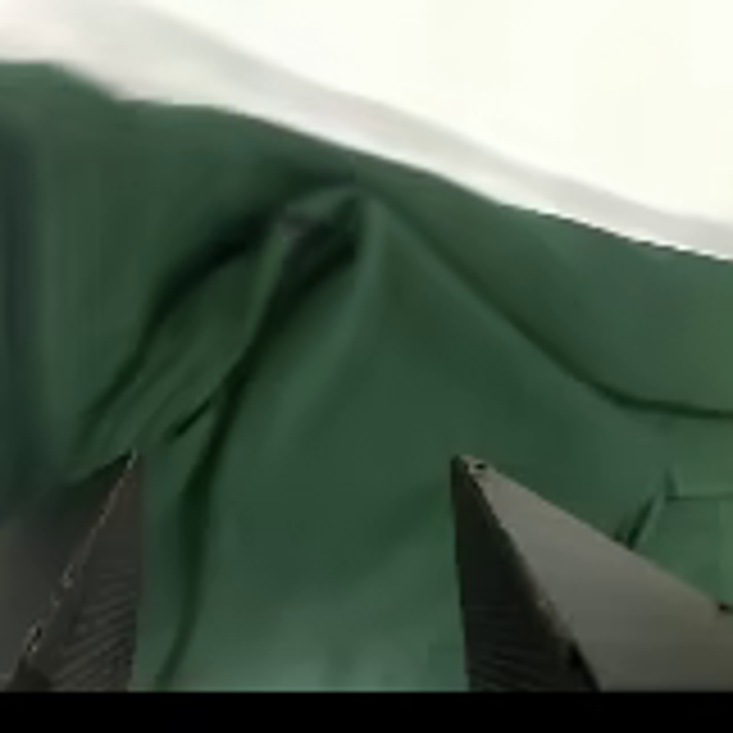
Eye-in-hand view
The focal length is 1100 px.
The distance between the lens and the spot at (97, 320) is 26.5 cm.
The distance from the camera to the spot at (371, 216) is 30.5 cm.
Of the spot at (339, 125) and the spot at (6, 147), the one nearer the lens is the spot at (6, 147).
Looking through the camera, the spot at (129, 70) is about 25.6 cm away.
